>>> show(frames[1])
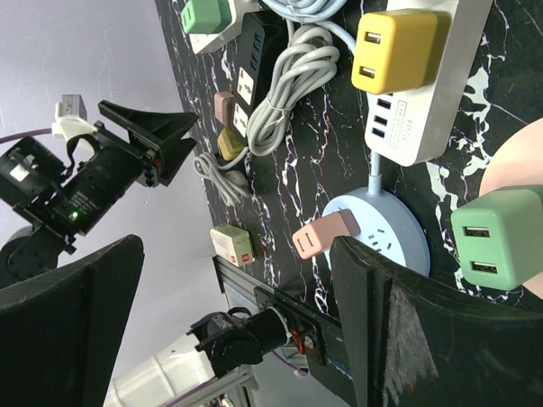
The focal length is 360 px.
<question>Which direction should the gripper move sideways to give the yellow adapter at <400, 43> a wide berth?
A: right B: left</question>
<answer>B: left</answer>
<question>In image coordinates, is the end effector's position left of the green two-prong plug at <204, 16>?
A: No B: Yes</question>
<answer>A: No</answer>
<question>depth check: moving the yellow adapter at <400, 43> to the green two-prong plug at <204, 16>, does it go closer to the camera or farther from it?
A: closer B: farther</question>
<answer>B: farther</answer>
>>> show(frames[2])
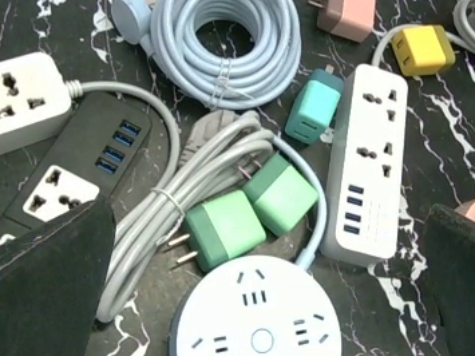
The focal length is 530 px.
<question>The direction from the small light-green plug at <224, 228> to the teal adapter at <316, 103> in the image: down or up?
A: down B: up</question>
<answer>B: up</answer>
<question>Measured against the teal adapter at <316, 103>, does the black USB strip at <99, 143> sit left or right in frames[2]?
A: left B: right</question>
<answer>A: left</answer>
